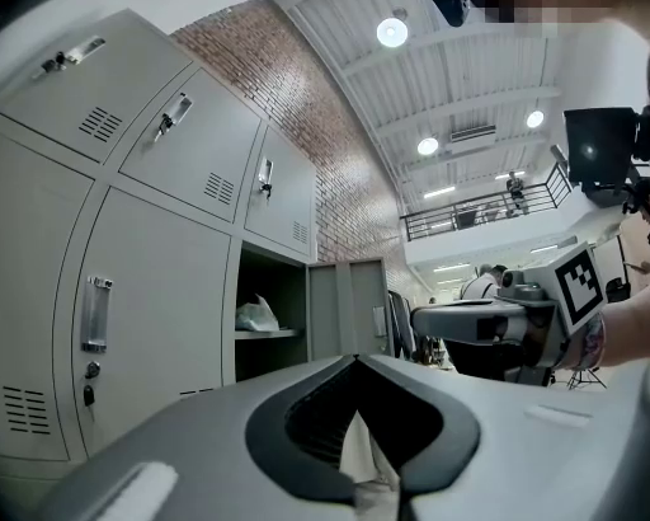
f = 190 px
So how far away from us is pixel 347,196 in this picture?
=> 214.0 cm
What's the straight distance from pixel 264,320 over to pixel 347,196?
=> 193.0 cm
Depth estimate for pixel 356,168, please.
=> 266.4 cm
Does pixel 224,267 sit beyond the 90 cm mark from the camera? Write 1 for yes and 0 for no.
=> 0
